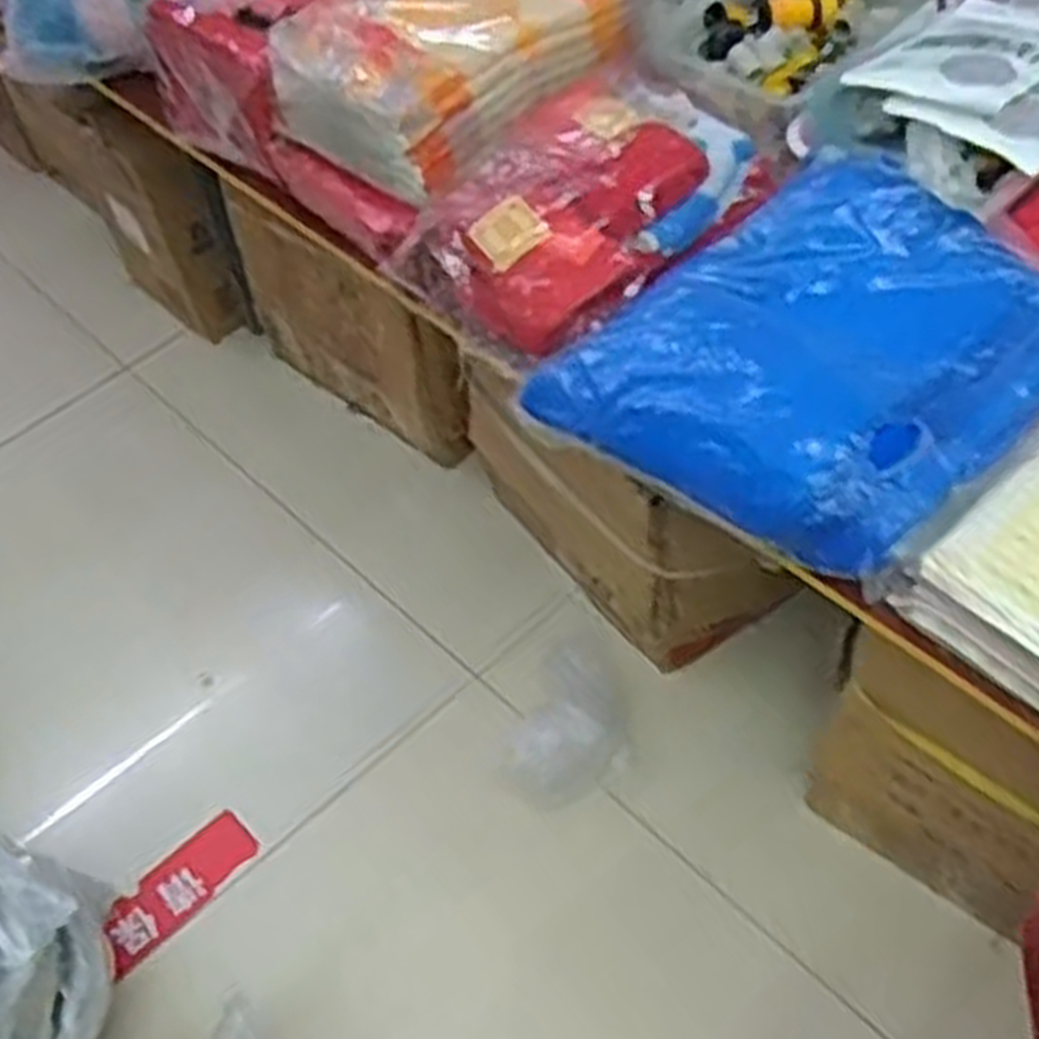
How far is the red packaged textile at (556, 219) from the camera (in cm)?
110.8
